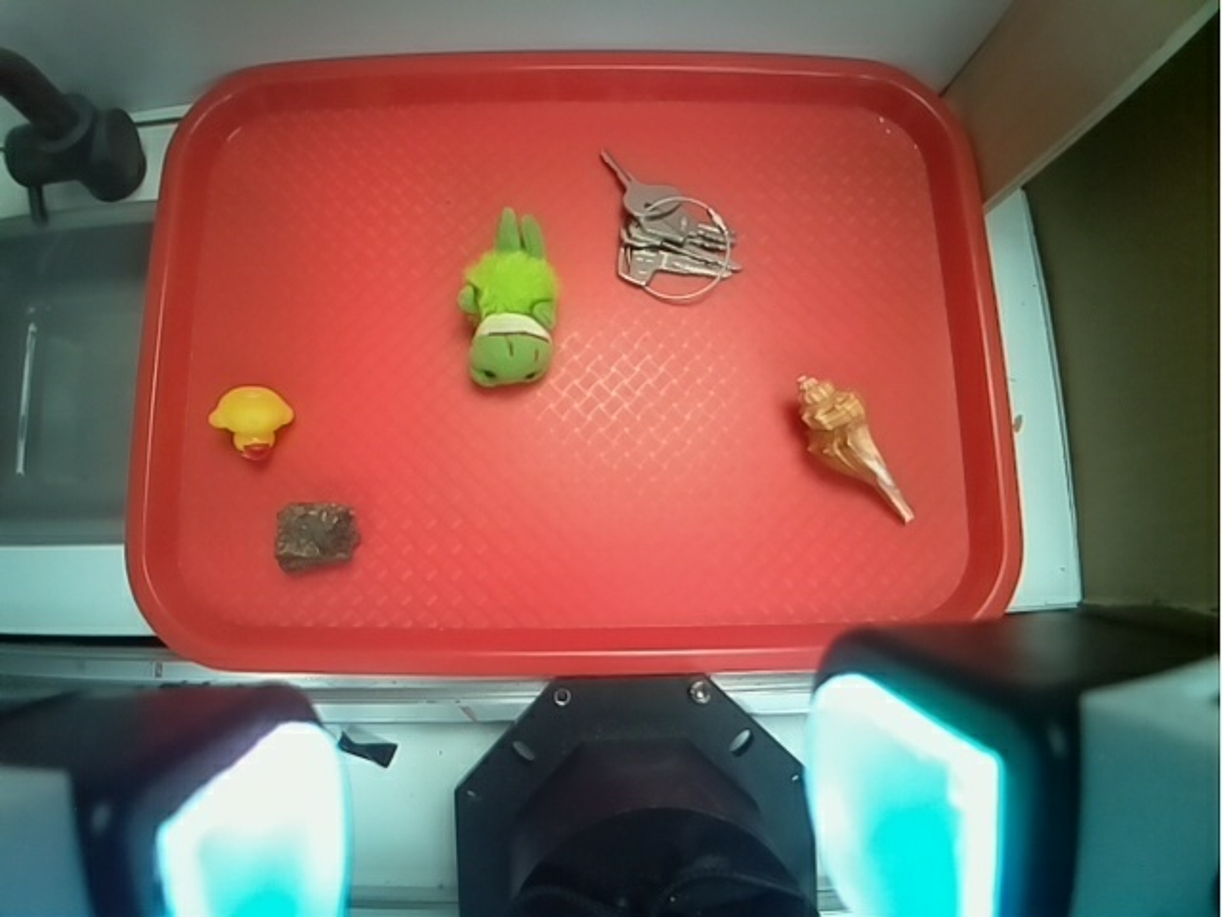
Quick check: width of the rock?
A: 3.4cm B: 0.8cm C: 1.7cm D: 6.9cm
A: 3.4cm
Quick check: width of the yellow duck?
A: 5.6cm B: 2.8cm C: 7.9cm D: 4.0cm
B: 2.8cm
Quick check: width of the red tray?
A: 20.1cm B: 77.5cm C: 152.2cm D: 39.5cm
D: 39.5cm
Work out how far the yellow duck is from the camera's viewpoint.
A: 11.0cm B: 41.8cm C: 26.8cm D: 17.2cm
C: 26.8cm
